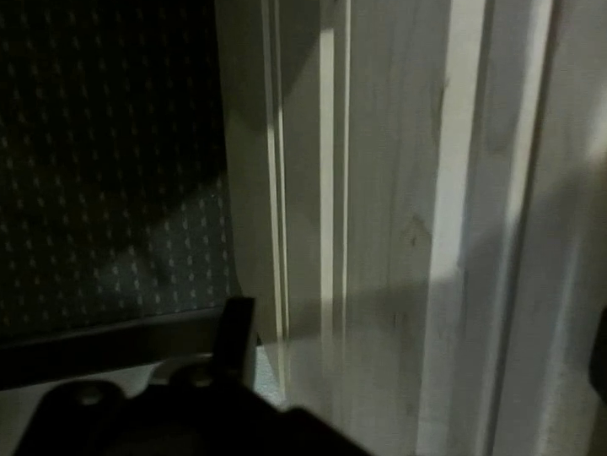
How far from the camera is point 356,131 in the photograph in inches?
11.33

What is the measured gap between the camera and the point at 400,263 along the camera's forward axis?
0.837 ft

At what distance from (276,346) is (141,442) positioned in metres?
0.499

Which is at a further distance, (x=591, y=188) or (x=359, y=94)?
(x=359, y=94)

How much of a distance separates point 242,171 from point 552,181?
519 millimetres

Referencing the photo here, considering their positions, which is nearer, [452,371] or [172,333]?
[452,371]

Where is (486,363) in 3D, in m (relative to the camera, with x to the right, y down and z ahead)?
(0.059, 0.044, 0.198)

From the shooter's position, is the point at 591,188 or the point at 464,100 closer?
the point at 591,188

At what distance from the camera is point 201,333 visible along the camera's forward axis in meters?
0.905

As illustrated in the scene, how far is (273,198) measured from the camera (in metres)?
0.511

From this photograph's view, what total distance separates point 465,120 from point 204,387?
12.6 centimetres

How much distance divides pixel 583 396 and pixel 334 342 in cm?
22.1

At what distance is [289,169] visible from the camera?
17.04 inches

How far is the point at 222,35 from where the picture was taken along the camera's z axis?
66.1 cm

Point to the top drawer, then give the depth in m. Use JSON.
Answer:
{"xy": [592, 166], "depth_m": 0.145}

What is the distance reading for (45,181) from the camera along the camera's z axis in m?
0.811

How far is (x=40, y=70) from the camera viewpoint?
0.760 meters

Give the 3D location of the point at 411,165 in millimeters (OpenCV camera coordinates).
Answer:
(40, -23, 231)
